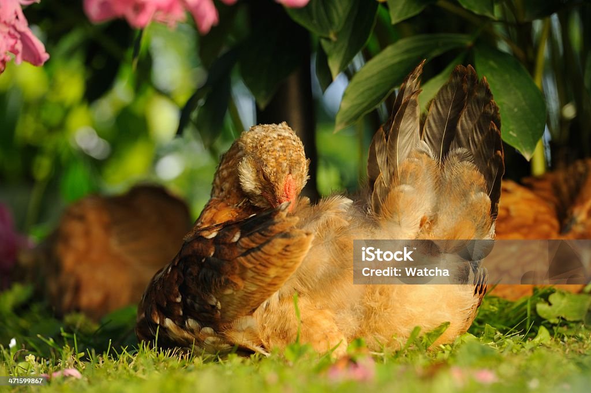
Query: how wide the preening chicken near (322,235) is (millimetres)? A rough figure will do. Number only.
Result: 183
Query: The brown hen in background near (108,249) is how far from the camera (millimetres)? A rough figure will do. Number only.
Result: 1040
Query: Estimate the actual length of the green leaf near (391,73). Use millimetres. A rough figure will do. Number only.
Result: 126
Query: Tell me which of the plant stem near (538,80) and the preening chicken near (322,235) is more distant from the lens.
Result: plant stem
